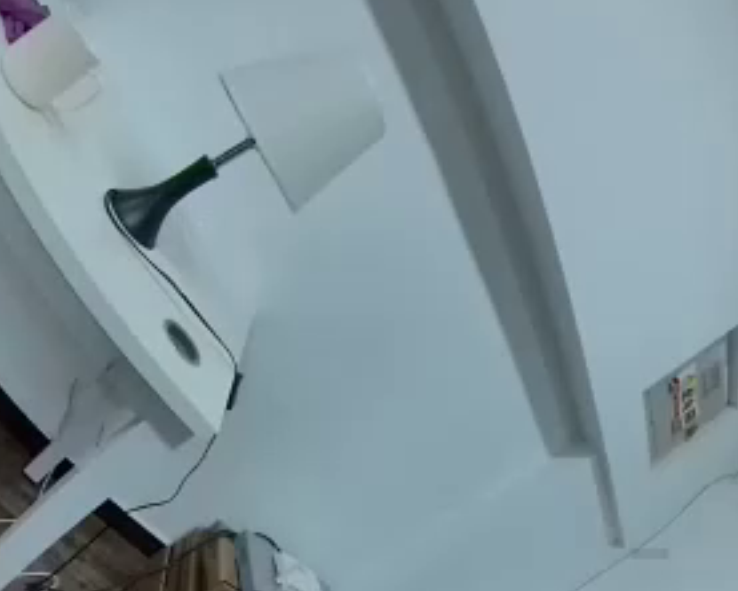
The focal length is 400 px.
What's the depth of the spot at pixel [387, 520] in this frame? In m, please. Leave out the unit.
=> 1.157
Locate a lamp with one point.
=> [275, 139]
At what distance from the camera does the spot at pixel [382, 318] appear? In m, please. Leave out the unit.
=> 1.049
